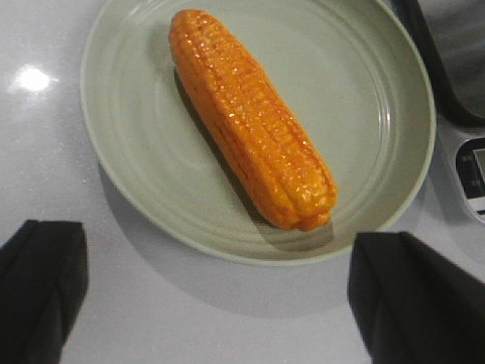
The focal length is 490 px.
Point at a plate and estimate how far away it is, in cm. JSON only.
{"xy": [337, 53], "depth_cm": 31.3}
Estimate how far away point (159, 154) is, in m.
0.27
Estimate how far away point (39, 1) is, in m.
0.30
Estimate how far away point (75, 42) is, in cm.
29.3
